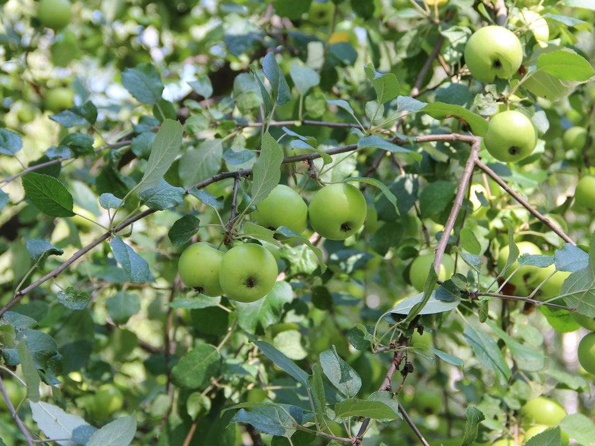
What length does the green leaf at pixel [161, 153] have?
0.067 m.
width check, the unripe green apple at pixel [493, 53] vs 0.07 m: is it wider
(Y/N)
N.
